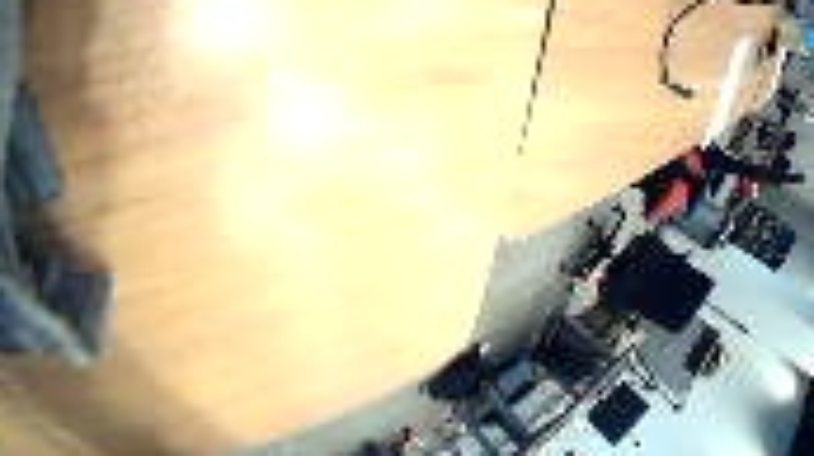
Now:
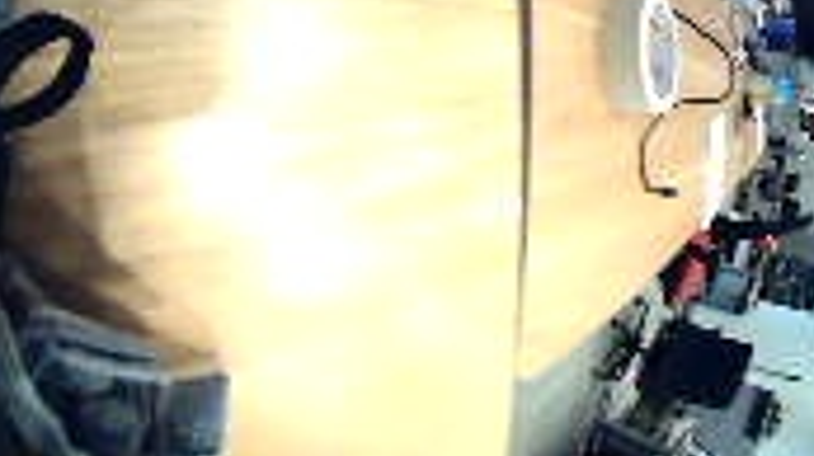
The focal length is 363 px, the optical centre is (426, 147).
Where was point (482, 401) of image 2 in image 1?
[461, 252]
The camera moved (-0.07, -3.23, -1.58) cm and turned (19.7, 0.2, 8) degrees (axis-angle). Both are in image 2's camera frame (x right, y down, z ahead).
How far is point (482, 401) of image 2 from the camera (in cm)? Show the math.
Match in image 1: (461, 252)
Lens distortion: too large to triangulate
Depth ≈ 21.2 cm
